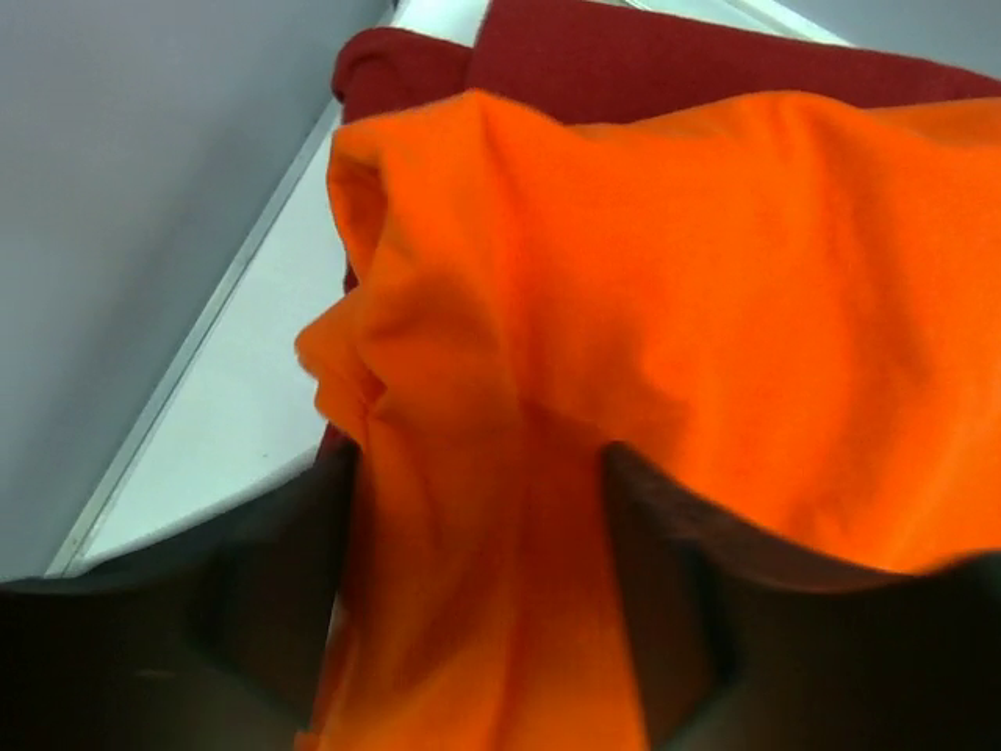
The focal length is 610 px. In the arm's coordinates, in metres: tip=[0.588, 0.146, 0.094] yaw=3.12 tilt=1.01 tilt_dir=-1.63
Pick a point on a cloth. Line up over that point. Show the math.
Cloth: pixel (767, 312)
Where the gripper would land: (480, 451)
Gap right in the picture ≈ 0.071 m
Gap up in the picture ≈ 0.034 m
Picture right, in the arm's axes = (cos(yaw), sin(yaw)) = (cos(3.12), sin(3.12)) = (-1.000, 0.022)
Picture up, in the arm's axes = (-sin(yaw), cos(yaw)) = (-0.022, -1.000)
Move = gap right * picture right + gap up * picture up = 0.071 * (-1.000, 0.022) + 0.034 * (-0.022, -1.000) = (-0.072, -0.032) m
New position = tip + move = (0.588, 0.146) + (-0.072, -0.032) = (0.516, 0.114) m
Distance to move = sqrt((-0.072)^2 + (-0.032)^2) = 0.079 m
Lined up already (within 0.02 m)? 0.079 >= 0.02, so no
